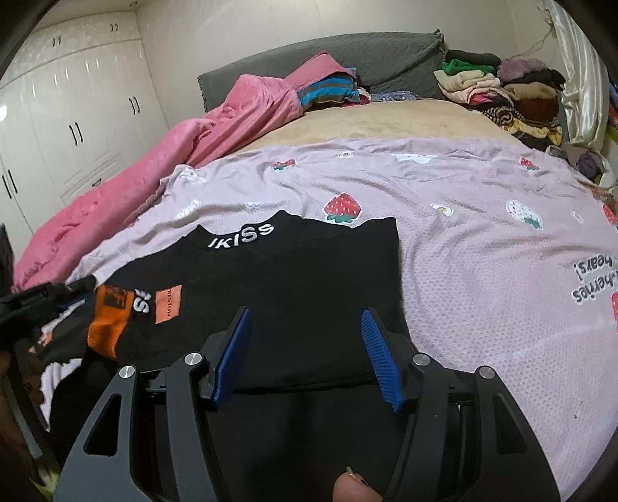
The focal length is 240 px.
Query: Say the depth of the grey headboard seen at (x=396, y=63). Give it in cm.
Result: 127 cm.
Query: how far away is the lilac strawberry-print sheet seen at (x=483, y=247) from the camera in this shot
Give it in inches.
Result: 8 in.
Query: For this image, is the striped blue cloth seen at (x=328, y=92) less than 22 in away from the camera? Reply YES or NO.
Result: NO.
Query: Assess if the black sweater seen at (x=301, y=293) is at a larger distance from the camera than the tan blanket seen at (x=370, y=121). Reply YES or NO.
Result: NO.
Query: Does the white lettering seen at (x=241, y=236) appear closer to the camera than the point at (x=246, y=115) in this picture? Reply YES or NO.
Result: YES.
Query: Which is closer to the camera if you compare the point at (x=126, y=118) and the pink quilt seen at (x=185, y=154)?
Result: The pink quilt seen at (x=185, y=154).
